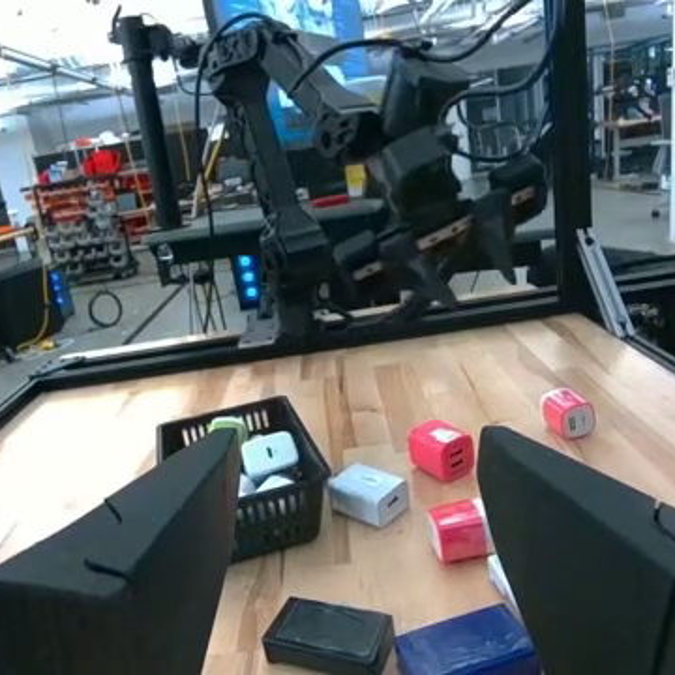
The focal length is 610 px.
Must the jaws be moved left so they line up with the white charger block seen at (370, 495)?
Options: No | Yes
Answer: No
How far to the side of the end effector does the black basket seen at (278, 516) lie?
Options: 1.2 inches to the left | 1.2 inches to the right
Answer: 1.2 inches to the left
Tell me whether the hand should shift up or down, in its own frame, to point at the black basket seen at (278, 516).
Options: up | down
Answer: down
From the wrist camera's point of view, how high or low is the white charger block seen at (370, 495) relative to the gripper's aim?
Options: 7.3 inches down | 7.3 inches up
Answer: 7.3 inches down
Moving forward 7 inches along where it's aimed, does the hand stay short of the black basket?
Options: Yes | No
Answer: Yes
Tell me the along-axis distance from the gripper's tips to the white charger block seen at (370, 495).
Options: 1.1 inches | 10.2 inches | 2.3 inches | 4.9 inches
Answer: 10.2 inches
